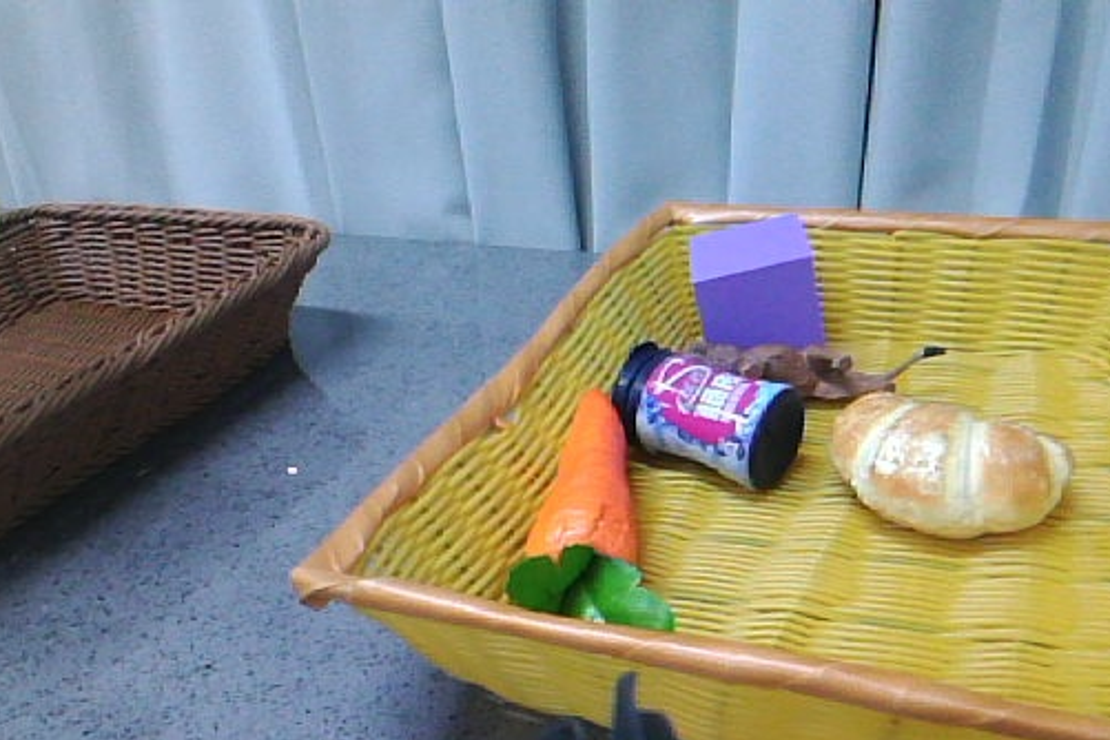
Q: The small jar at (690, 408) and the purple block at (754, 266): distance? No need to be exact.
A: around 10cm
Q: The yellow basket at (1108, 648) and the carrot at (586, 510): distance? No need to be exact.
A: around 19cm
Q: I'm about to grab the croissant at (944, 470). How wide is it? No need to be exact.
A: around 5cm
